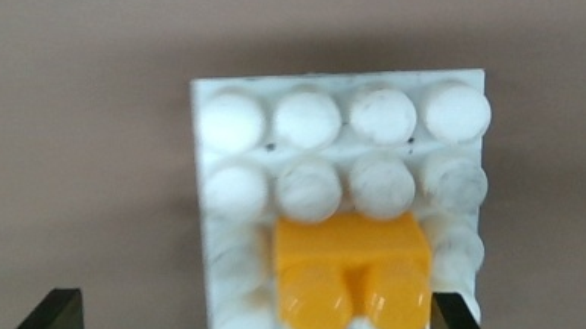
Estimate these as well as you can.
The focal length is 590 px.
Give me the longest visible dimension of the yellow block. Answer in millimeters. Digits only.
52

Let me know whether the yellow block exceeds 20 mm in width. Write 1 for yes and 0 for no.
1

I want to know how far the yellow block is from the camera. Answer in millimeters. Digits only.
205

